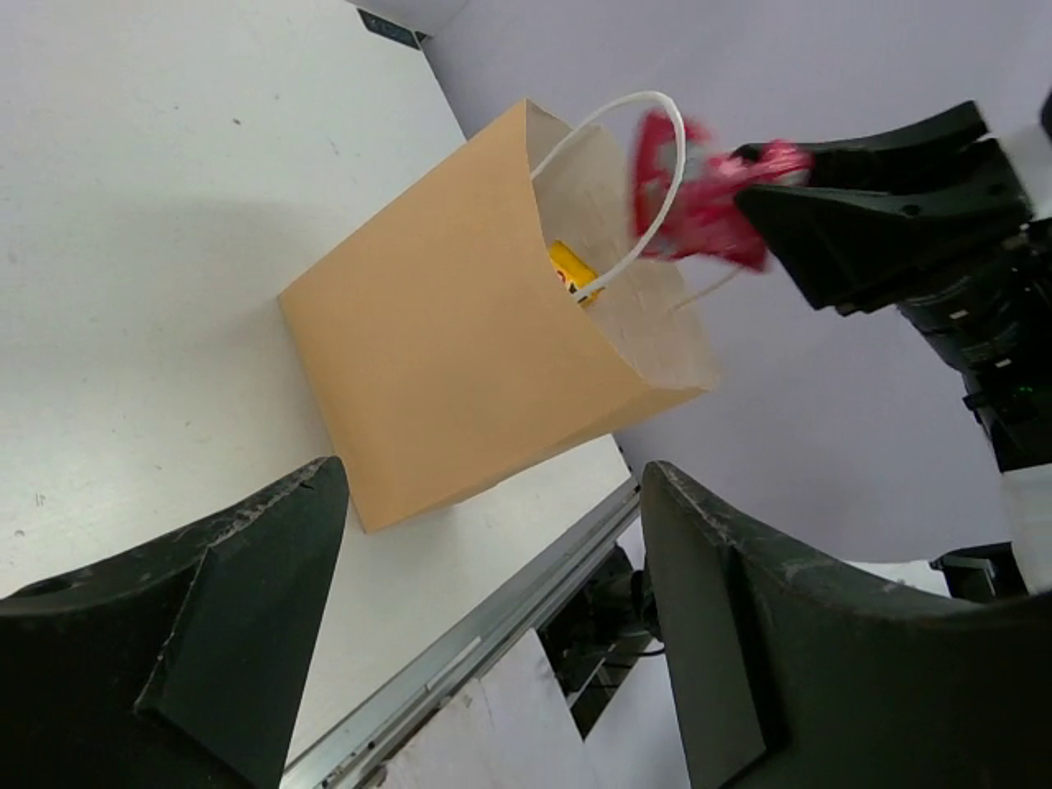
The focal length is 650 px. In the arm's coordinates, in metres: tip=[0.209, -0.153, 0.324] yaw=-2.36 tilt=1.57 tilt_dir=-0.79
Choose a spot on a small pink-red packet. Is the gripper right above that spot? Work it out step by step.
Small pink-red packet: at (702, 222)
Where the gripper would land: (29, 700)
Gap right in the picture ~ 0.129 m
Gap up in the picture ~ 0.208 m
Picture right, in the arm's axes = (cos(yaw), sin(yaw)) = (cos(-2.36), sin(-2.36)) = (-0.710, -0.704)
Picture up, in the arm's axes = (-sin(yaw), cos(yaw)) = (0.704, -0.710)
Move = gap right * picture right + gap up * picture up = 0.129 * (-0.710, -0.704) + 0.208 * (0.704, -0.710) = (0.055, -0.238) m
Target = tip + move = (0.209, -0.153) + (0.055, -0.238) = (0.264, -0.391) m
Distance to move = sqrt(0.055**2 + (-0.238)**2) = 0.244 m
Lined up (within 0.02 m)? 0.244 >= 0.02, so no
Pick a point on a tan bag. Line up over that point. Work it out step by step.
Tan bag: at (457, 369)
Where the gripper would land: (29, 700)
Gap right in the picture ~ 0.110 m
Gap up in the picture ~ 0.189 m
Picture right, in the arm's axes = (cos(yaw), sin(yaw)) = (cos(-2.36), sin(-2.36)) = (-0.710, -0.704)
Picture up, in the arm's axes = (-sin(yaw), cos(yaw)) = (0.704, -0.710)
Move = gap right * picture right + gap up * picture up = 0.110 * (-0.710, -0.704) + 0.189 * (0.704, -0.710) = (0.055, -0.212) m
Target = tip + move = (0.209, -0.153) + (0.055, -0.212) = (0.264, -0.365) m
Distance to move = sqrt(0.055**2 + (-0.212)**2) = 0.219 m
Already lined up (within 0.02 m)? 0.219 >= 0.02, so no
